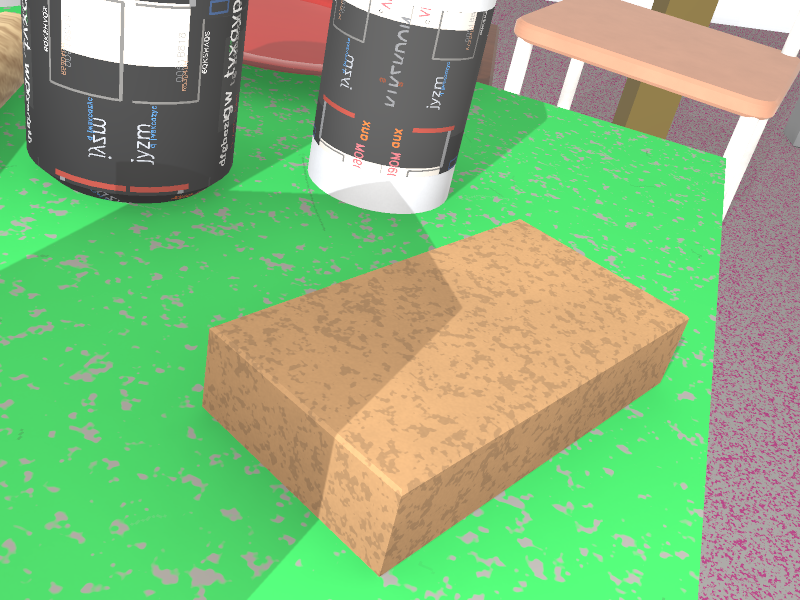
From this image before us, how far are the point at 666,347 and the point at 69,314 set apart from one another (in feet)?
0.534

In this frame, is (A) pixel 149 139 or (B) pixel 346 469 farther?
(A) pixel 149 139

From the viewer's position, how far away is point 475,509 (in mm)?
197

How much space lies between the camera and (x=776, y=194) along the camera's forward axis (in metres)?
2.301

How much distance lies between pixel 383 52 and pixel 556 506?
0.158 m

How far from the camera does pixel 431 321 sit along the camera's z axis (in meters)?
0.215

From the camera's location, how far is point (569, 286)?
0.800ft

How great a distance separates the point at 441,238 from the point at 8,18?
7.42 inches

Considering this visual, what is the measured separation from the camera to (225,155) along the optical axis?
11.63 inches

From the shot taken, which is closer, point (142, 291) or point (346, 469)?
point (346, 469)

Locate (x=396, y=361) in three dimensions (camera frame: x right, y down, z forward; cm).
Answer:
(-0.1, 1.4, 19.8)

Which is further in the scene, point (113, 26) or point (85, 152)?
point (85, 152)

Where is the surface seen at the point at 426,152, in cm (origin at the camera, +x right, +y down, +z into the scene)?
(0.9, -5.2, 30.5)

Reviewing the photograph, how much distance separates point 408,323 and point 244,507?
2.32 inches

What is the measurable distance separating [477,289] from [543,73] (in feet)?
8.932

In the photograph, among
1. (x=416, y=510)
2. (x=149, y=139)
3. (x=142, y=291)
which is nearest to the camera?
(x=416, y=510)

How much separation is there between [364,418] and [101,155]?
141mm

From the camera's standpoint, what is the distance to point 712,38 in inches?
62.79

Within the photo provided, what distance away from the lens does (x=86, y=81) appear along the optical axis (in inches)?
10.09

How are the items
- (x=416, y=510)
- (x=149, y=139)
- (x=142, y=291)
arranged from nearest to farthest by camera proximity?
(x=416, y=510), (x=142, y=291), (x=149, y=139)

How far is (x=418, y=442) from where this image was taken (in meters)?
0.177

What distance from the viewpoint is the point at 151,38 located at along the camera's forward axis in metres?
0.251

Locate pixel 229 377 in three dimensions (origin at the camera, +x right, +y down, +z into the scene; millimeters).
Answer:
(-39, 18, 196)
